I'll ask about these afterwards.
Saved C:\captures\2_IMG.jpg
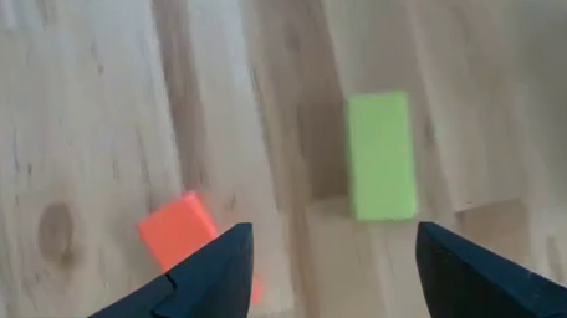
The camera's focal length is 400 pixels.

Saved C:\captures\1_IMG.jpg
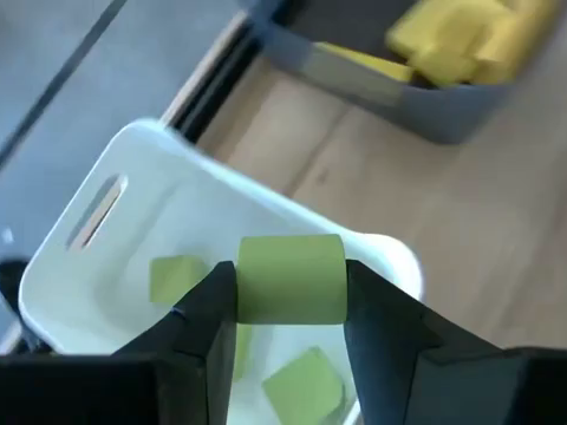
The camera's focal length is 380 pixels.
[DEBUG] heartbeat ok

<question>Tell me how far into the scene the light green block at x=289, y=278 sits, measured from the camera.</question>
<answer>About 9.5cm</answer>
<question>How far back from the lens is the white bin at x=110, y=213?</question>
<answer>About 26.2cm</answer>
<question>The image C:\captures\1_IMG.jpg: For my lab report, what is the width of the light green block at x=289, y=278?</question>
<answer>About 2.7cm</answer>
